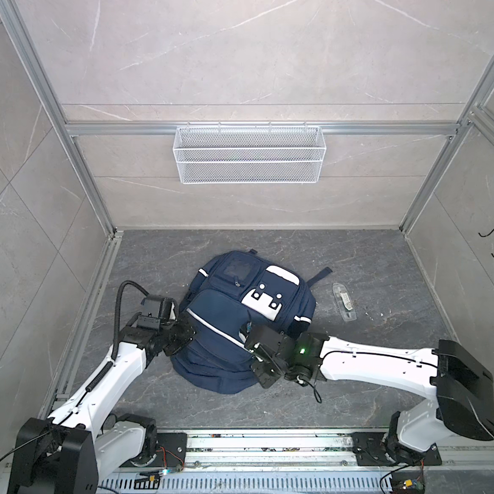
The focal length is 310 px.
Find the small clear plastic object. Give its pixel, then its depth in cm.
(342, 297), 101.1 cm
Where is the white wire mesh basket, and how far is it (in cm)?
(209, 158), 102.3 cm
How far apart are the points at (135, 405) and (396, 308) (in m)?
0.839
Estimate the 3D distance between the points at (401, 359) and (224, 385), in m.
0.489
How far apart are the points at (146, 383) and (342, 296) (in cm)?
65.3
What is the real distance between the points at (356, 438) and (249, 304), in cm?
42.8
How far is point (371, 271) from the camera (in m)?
1.110
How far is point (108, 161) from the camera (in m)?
1.038
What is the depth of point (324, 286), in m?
1.058
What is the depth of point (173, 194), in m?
1.147
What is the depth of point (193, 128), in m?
0.914
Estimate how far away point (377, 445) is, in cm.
75.1
